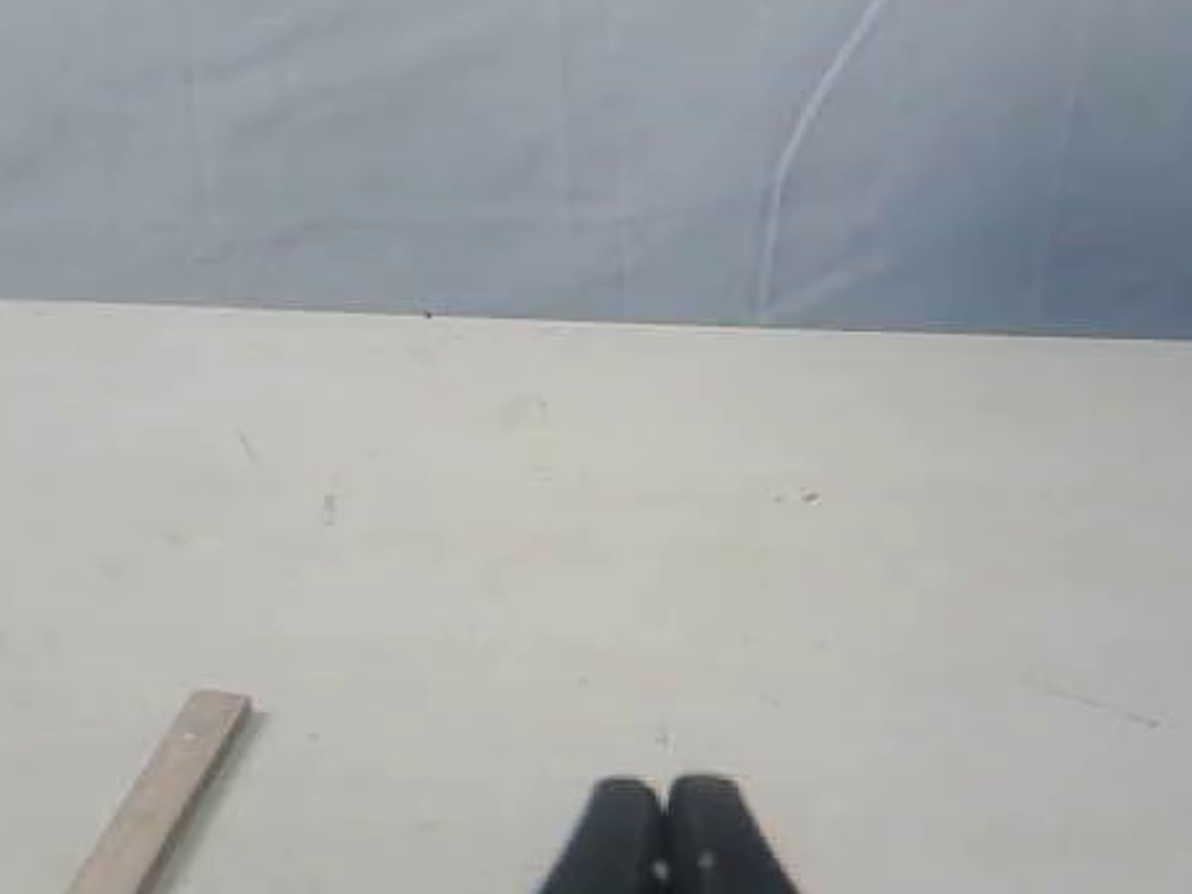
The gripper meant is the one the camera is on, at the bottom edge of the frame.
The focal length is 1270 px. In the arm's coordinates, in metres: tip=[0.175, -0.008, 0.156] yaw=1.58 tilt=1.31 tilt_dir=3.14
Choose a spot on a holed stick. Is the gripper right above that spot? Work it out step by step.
Holed stick: pixel (133, 848)
Where the gripper would land: below the picture
Error right in the picture ≈ -0.136 m
Error up in the picture ≈ 0.159 m
Picture right, in the arm's axes = (cos(yaw), sin(yaw)) = (cos(1.58), sin(1.58)) = (-0.009, 1.000)
Picture up, in the arm's axes = (-sin(yaw), cos(yaw)) = (-1.000, -0.009)
Move = error right × picture right + error up × picture up = -0.136 × (-0.009, 1.000) + 0.159 × (-1.000, -0.009) = (-0.158, -0.137) m
Target = tip + move = (0.175, -0.008) + (-0.158, -0.137) = (0.017, -0.145) m
Length of the move = √((-0.158)² + (-0.137)²) = 0.209 m
Lined up (within 0.02 m)? 0.209 ≥ 0.02, so no
